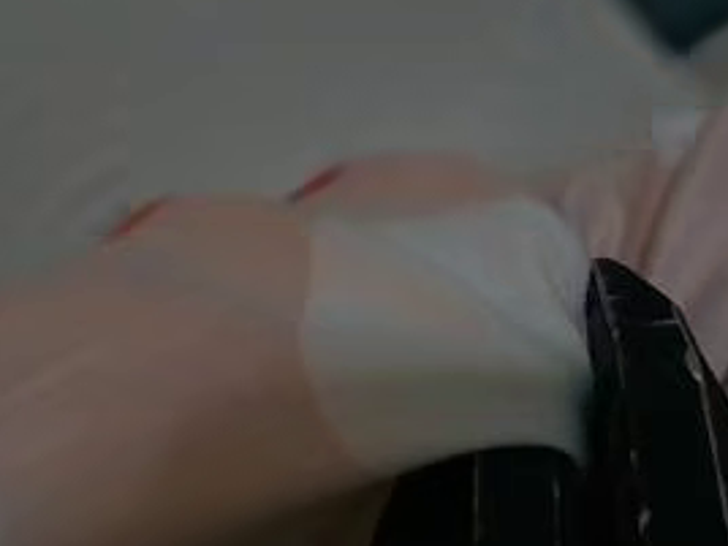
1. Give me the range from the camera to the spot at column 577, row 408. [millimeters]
In camera coordinates, the spot at column 577, row 408 has a depth of 84 millimetres.
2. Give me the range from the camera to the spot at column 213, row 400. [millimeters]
Looking through the camera, the spot at column 213, row 400 is about 76 millimetres away.
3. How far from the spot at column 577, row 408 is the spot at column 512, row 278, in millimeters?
Measured in 3D, the distance from the spot at column 512, row 278 to the spot at column 577, row 408 is 12 millimetres.
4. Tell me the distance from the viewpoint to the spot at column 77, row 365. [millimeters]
The spot at column 77, row 365 has a depth from the camera of 75 millimetres.
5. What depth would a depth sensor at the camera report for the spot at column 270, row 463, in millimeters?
From the lens, the spot at column 270, row 463 is about 78 millimetres away.
